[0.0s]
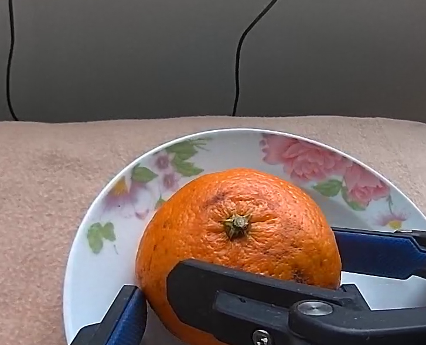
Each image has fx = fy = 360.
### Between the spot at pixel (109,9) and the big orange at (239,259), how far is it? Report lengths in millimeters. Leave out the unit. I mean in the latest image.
279

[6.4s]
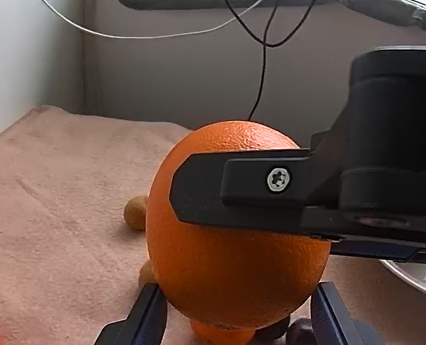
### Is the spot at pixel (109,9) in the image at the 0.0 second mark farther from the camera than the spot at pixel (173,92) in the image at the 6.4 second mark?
no

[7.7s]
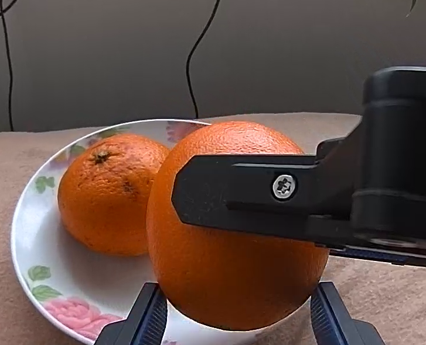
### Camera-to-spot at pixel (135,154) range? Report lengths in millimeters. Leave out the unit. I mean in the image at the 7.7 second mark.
181

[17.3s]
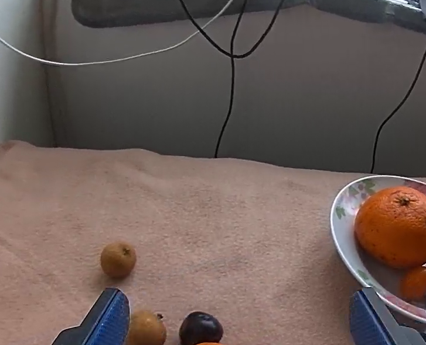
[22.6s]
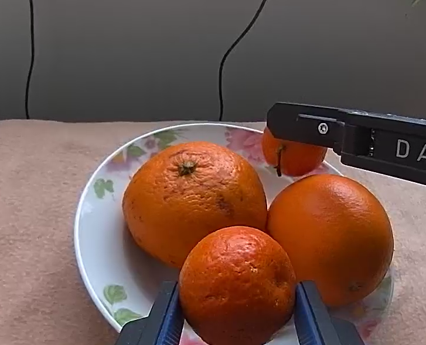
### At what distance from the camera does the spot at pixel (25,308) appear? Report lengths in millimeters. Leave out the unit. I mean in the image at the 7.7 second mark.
169

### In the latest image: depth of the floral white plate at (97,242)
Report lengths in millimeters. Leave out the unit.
169

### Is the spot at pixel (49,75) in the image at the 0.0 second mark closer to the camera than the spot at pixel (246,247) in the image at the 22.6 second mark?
no

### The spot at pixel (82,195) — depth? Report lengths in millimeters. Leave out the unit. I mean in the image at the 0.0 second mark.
178

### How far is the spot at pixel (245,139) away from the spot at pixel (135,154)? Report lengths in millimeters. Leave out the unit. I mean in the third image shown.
84

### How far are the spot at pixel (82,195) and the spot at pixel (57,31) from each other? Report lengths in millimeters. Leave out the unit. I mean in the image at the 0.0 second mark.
198

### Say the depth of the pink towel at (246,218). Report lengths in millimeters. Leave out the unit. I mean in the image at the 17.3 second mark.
306

